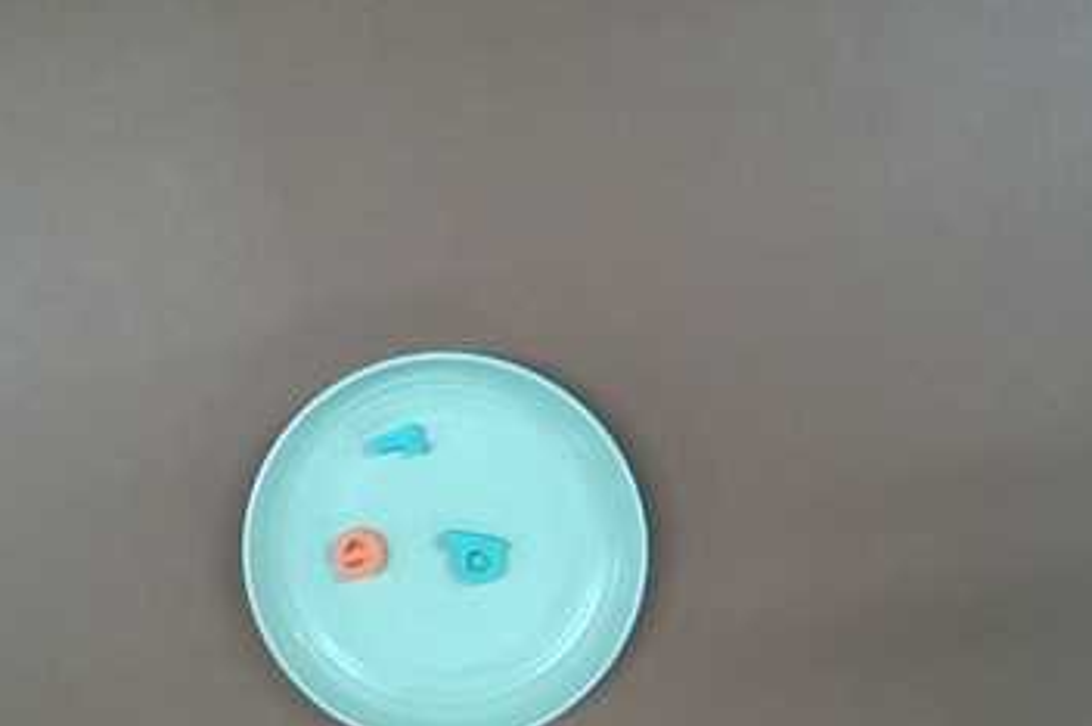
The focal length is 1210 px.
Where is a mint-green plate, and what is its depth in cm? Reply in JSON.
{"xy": [429, 653], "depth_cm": 61.8}
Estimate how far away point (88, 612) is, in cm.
61.9
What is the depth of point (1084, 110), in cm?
60.0
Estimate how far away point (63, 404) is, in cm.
60.8
